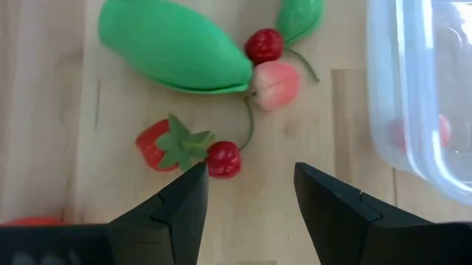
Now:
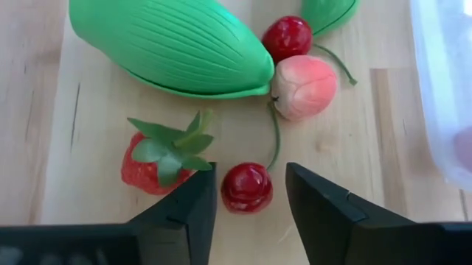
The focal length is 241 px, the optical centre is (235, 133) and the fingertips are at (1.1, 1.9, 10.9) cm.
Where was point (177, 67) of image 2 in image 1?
[179, 70]
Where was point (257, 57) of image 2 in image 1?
[239, 63]
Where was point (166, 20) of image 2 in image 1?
[172, 36]
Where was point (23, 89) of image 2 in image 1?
[55, 84]
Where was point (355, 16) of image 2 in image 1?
[319, 28]
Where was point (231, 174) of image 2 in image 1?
[212, 149]
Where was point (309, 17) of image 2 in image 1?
[282, 28]
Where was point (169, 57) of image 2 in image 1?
[174, 63]
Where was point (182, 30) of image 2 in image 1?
[183, 44]
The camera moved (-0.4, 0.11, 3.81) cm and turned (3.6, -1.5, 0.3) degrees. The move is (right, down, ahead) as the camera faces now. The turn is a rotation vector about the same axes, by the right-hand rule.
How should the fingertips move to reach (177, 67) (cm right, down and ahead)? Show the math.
Same point in image 1: (179, 70)
Lens distortion: small
Corrected for the turn = (179, 70) rotated by (-3.6, 1.5, -0.3) degrees = (186, 87)
Disparity in y = 87 - 67 = 20 px
Pixels from centre = 87 - 133 = -46 px
Depth = (focal length × move down - pixels from centre × move ahead) / disparity = (241 × 0.11 - (-46) × 3.81) / 20 = (26.51 - (-175.26)) / 20 = 201.77 / 20 = 10.1 cm
Right of the camera = (x - centre x) × depth / focal length = (177 - 235) × 10.1 / 241 = -2.4 cm
Down from the camera = (y - centre y) × depth / focal length = (67 - 133) × 10.1 / 241 = -2.8 cm
From the fingertips = (right, down, depth) - fingertips = (-2.4, -2.8, 10.1) - (1.1, 1.9, 10.9) = (-3.5, -4.7, -0.8) cm
Between the fingers? no
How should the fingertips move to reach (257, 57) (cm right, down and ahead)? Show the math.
Same point in image 1: (239, 63)
Lens distortion: small
Corrected for the turn = (239, 63) rotated by (-3.6, 1.5, -0.3) degrees = (245, 79)
Disparity in y = 79 - 57 = 22 px
Pixels from centre = 79 - 133 = -54 px
Depth = (focal length × move down - pixels from centre × move ahead) / disparity = (241 × 0.11 - (-54) × 3.81) / 22 = (26.51 - (-205.74)) / 22 = 232.25 / 22 = 10.6 cm
Right of the camera = (x - centre x) × depth / focal length = (257 - 235) × 10.6 / 241 = 1.0 cm
Down from the camera = (y - centre y) × depth / focal length = (57 - 133) × 10.6 / 241 = -3.3 cm
From the fingertips = (right, down, depth) - fingertips = (1.0, -3.3, 10.6) - (1.1, 1.9, 10.9) = (-0.1, -5.2, -0.3) cm
Between the fingers? no
